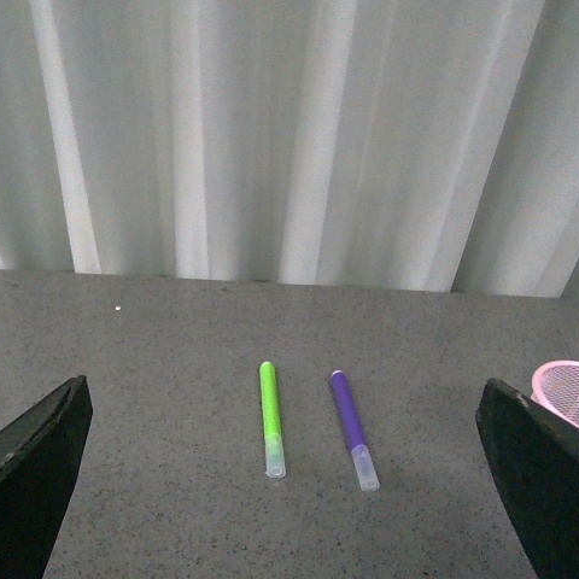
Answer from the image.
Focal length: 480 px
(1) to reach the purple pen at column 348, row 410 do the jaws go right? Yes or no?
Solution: Yes.
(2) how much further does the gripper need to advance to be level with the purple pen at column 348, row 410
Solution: 26 centimeters.
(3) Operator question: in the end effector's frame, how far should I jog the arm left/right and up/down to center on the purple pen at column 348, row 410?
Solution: 10 centimeters right and 25 centimeters down.
